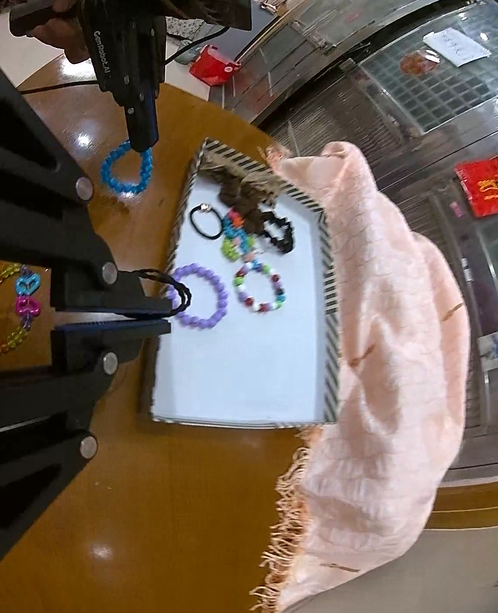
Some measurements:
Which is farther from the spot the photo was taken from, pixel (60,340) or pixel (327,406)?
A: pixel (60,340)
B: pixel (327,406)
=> B: pixel (327,406)
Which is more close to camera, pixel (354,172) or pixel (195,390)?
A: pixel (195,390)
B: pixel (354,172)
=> A: pixel (195,390)
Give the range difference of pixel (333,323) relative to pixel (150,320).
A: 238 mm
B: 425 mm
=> A: 238 mm
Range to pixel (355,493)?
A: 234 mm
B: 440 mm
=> A: 234 mm
